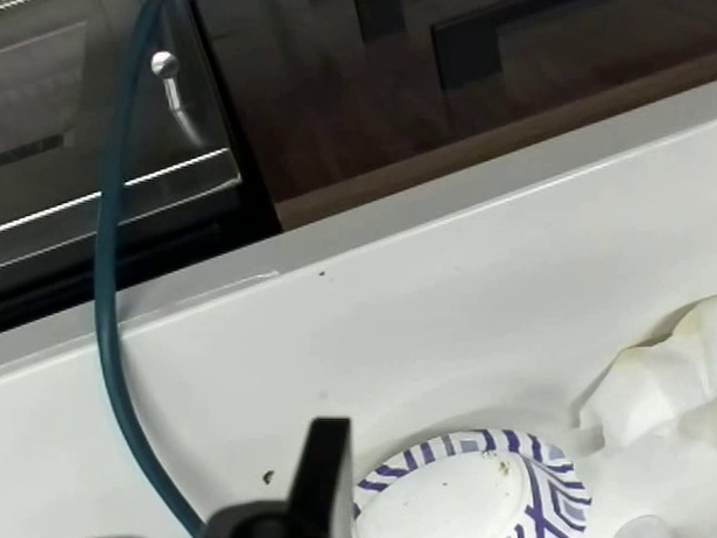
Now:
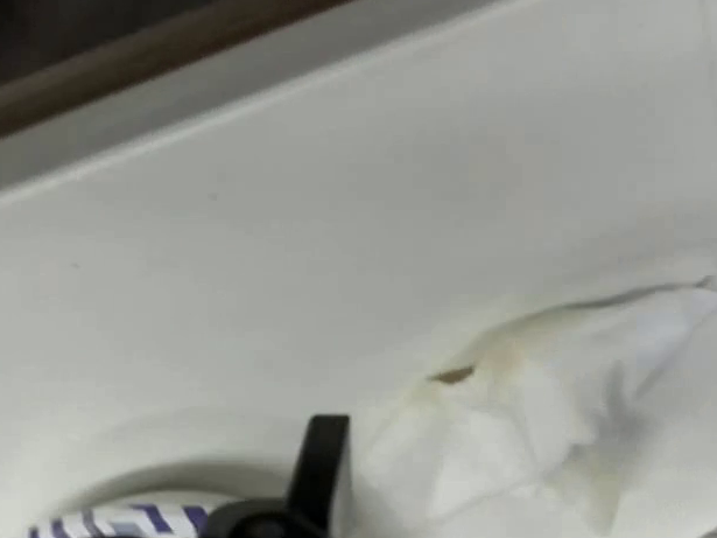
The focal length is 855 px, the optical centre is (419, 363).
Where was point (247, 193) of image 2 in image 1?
[563, 224]
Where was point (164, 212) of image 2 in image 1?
[516, 235]
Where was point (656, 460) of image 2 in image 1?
out of view
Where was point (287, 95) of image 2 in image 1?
[602, 166]
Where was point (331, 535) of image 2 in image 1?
on the gripper
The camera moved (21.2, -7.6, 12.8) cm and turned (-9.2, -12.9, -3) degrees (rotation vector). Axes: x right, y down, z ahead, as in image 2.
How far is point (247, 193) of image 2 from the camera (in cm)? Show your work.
Match in image 1: (563, 224)
Lens distortion: small
Without the rotation = (563, 224) rotated by (9.2, 12.9, 3) degrees = (796, 76)
Disparity in x = 796 - 247 = 549 px
Pixels from centre = 796 - 419 = 377 px
Depth = (focal length × move right - pixels from centre × move ahead) / disparity = (855 × 21.2 - 377 × 12.8) / 549 = (18126 - 4825.6) / 549 = 13300.4 / 549 = 24.2 cm
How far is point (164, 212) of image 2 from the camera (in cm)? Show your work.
Match in image 1: (516, 235)
Lens distortion: small
Without the rotation = (516, 235) rotated by (9.2, 12.9, 3) degrees = (739, 89)
Disparity in x = 739 - 164 = 575 px
Pixels from centre = 739 - 419 = 320 px
Depth = (focal length × move right - pixels from centre × move ahead) / disparity = (855 × 21.2 - 320 × 12.8) / 575 = (18126 - 4096) / 575 = 14030 / 575 = 24.4 cm
